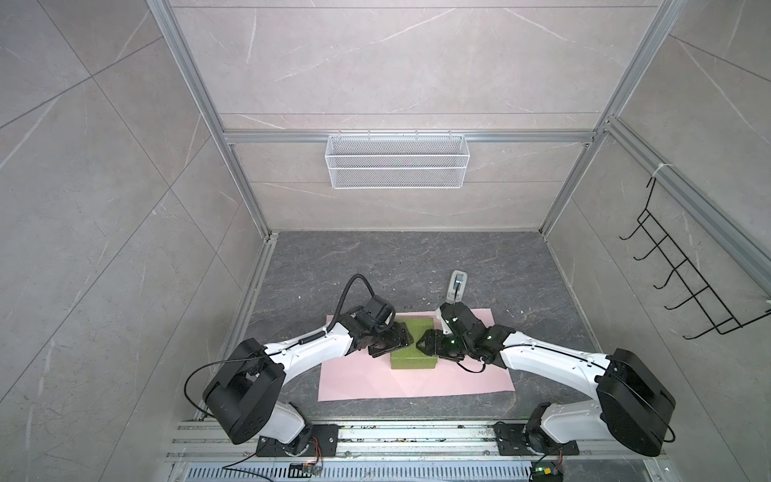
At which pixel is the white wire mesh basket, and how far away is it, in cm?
(361, 165), 95.5 cm
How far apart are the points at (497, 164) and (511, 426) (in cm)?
81.5
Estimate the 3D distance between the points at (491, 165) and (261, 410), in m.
0.977
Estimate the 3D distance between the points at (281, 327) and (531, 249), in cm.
98.6
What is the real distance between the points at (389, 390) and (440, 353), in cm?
21.1
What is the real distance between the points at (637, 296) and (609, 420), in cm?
53.6
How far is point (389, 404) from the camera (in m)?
0.809
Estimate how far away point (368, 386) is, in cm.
84.4
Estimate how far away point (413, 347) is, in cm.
82.7
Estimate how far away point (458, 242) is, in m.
1.191
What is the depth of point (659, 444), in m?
0.412
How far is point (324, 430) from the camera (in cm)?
76.5
